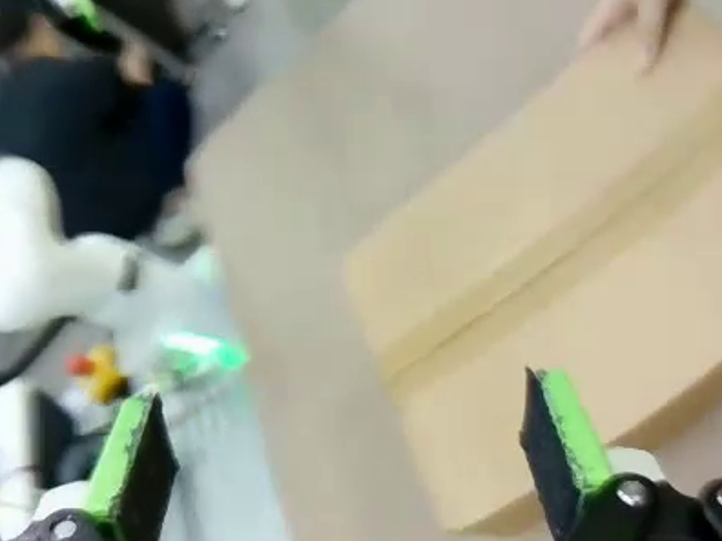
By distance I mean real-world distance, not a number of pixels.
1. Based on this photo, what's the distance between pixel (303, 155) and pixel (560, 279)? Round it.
43 cm
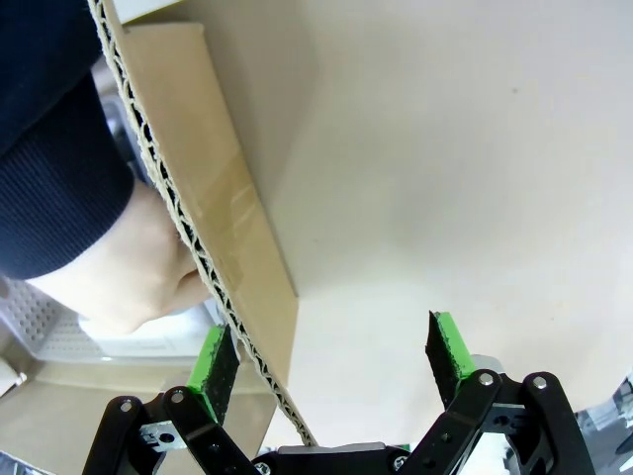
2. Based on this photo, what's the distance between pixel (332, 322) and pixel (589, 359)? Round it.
35 cm
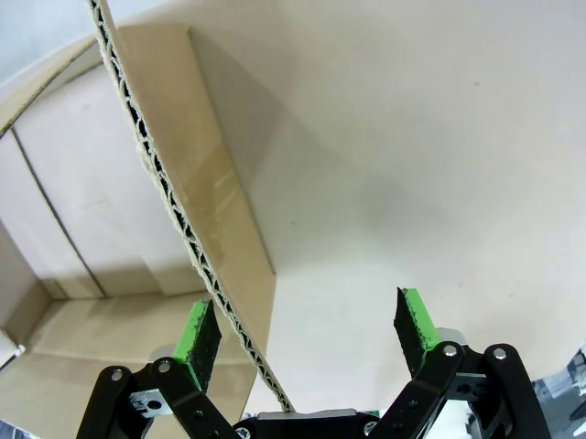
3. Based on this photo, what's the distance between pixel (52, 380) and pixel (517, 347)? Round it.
58 cm
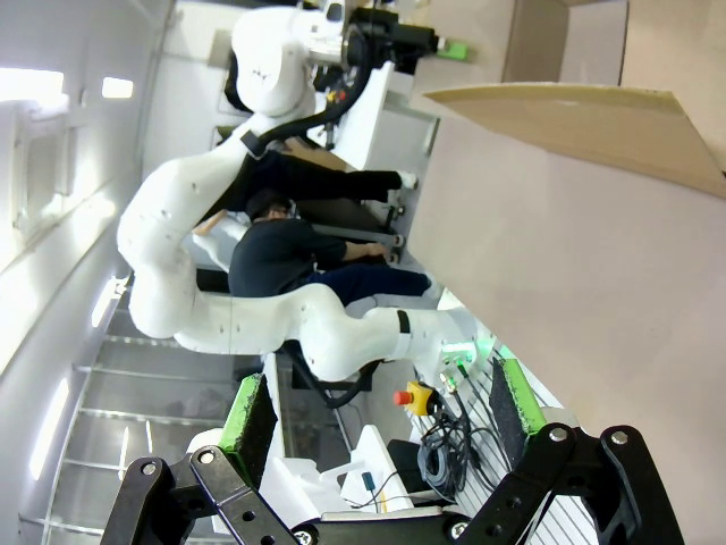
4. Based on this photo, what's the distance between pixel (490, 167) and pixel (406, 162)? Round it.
254 cm
